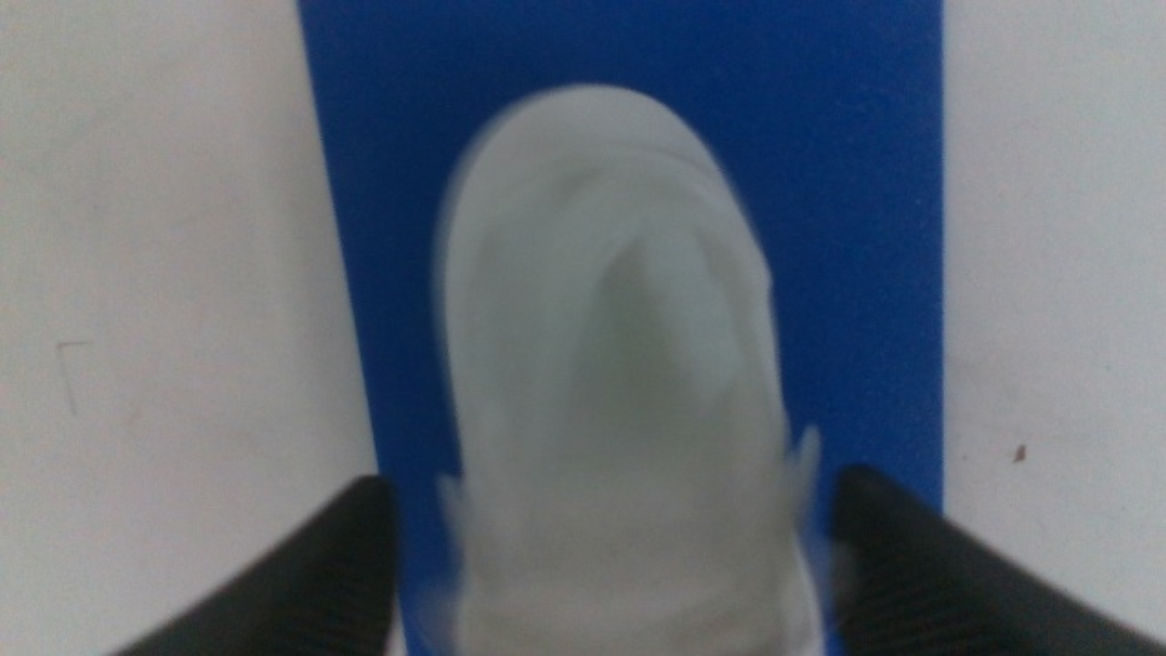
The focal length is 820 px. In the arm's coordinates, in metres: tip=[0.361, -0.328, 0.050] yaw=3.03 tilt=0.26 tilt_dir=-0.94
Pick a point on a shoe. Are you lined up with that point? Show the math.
Shoe: pixel (620, 347)
Going straight down, the gripper lands at: (635, 473)
Error right in the picture ≈ -0.001 m
Error up in the picture ≈ 0.022 m
Picture right, in the arm's axes = (cos(yaw), sin(yaw)) = (cos(3.03), sin(3.03)) = (-0.994, 0.111)
Picture up, in the arm's axes = (-sin(yaw), cos(yaw)) = (-0.111, -0.994)
Move = error right × picture right + error up × picture up = -0.001 × (-0.994, 0.111) + 0.022 × (-0.111, -0.994) = (-0.001, -0.022) m
Target = tip + move = (0.361, -0.328) + (-0.001, -0.022) = (0.360, -0.350) m
Length of the move = √((-0.001)² + (-0.022)²) = 0.022 m
Lined up (within 0.02 m)? 0.022 ≥ 0.02, so no
